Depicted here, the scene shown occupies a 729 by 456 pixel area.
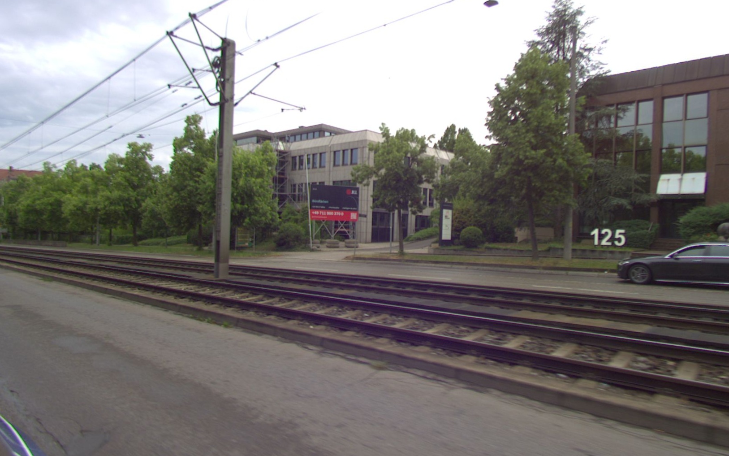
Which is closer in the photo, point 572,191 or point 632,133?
point 572,191

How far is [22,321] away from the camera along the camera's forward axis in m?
8.02

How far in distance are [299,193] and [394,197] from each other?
97.4ft

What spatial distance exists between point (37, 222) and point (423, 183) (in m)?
79.8

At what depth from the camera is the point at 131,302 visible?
982cm

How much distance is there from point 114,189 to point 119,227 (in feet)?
42.9

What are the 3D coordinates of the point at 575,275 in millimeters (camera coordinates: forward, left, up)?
(18889, -9081, -1989)

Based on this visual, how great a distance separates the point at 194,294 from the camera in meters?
11.7

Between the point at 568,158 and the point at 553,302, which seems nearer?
the point at 553,302

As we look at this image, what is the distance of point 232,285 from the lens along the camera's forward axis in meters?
13.2

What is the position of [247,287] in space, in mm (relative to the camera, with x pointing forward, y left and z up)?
(11420, 2952, -1465)

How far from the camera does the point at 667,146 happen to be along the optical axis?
90.7 ft

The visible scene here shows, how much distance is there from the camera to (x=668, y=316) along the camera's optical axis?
678 centimetres

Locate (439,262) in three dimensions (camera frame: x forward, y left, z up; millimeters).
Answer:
(24305, -4126, -1844)

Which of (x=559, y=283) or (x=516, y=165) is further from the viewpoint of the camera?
(x=516, y=165)

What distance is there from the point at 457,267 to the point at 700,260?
1096 centimetres

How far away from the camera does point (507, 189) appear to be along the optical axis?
21.6m

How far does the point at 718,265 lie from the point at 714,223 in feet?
33.9

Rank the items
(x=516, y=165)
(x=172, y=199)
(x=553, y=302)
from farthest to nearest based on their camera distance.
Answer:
1. (x=172, y=199)
2. (x=516, y=165)
3. (x=553, y=302)

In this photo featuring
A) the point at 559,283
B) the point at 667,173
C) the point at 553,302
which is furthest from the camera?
the point at 667,173

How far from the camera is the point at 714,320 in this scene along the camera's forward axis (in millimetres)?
6366

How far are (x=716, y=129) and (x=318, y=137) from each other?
3974 centimetres

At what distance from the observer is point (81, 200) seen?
54162mm
